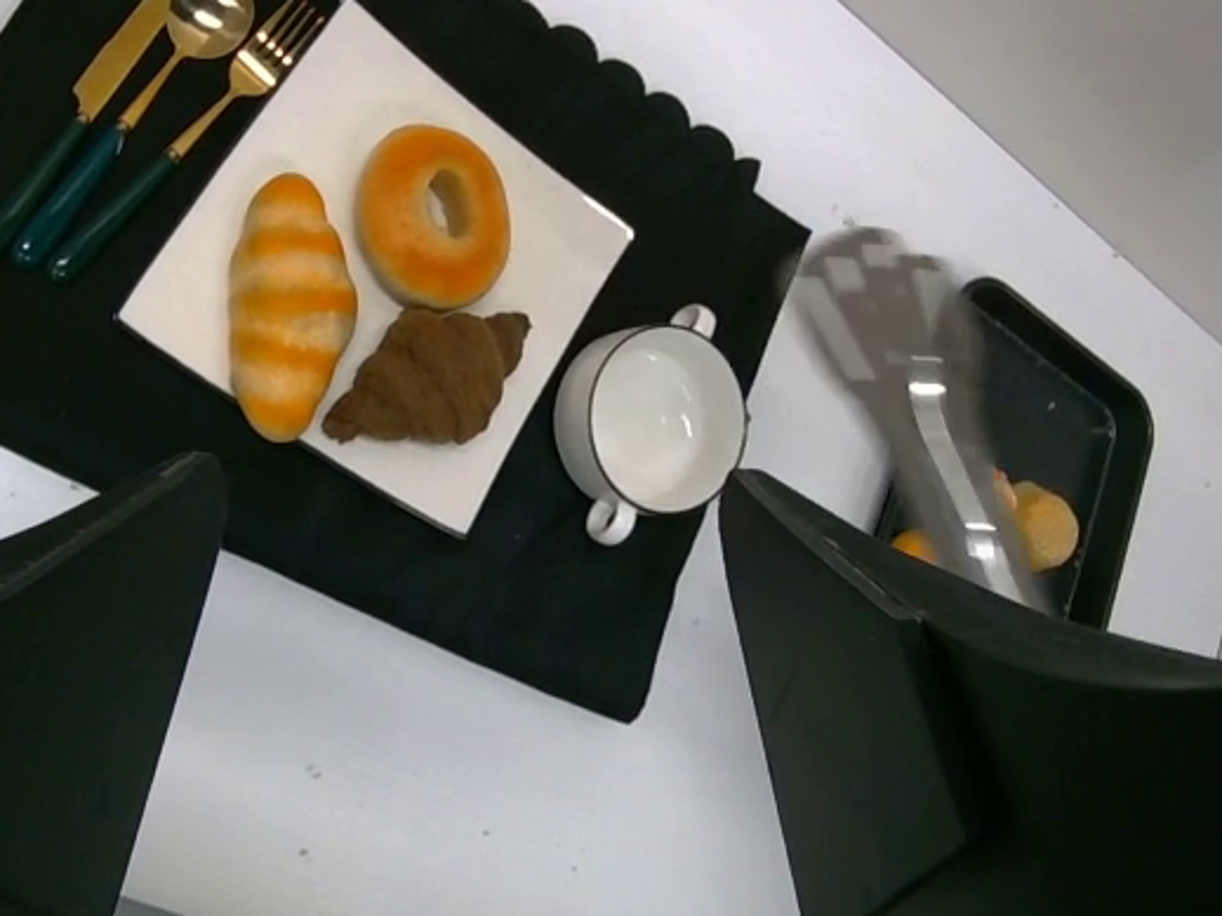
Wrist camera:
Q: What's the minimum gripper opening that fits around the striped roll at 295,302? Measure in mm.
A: About 61 mm.
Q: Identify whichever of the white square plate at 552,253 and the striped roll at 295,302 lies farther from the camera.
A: The white square plate.
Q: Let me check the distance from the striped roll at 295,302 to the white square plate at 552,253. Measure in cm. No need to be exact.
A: About 16 cm.
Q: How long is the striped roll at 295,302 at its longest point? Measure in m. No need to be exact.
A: About 0.13 m.
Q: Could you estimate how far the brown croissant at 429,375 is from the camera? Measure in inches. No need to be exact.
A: About 19 in.
